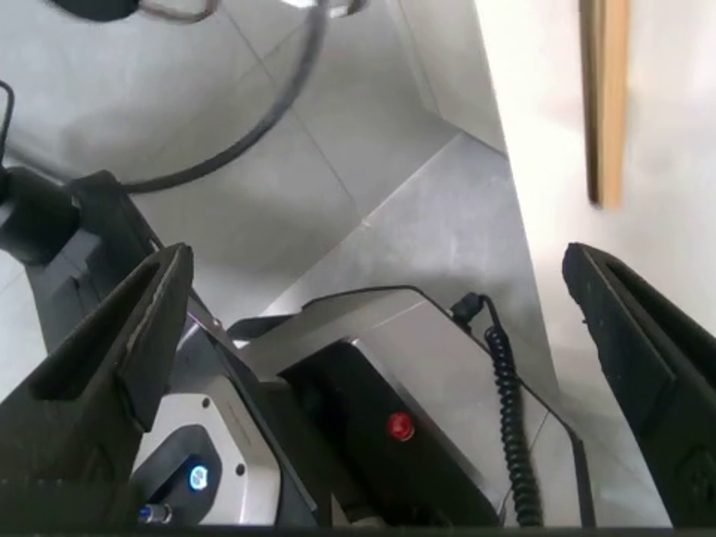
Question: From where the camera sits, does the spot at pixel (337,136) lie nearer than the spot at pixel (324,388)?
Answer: Nope.

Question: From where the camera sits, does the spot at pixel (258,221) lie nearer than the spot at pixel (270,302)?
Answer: Yep.

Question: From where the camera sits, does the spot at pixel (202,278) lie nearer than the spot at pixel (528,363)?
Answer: Nope.

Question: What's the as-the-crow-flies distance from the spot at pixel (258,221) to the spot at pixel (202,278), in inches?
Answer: Around 5.9 in.

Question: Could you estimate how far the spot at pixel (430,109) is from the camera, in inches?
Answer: Around 36.8 in.

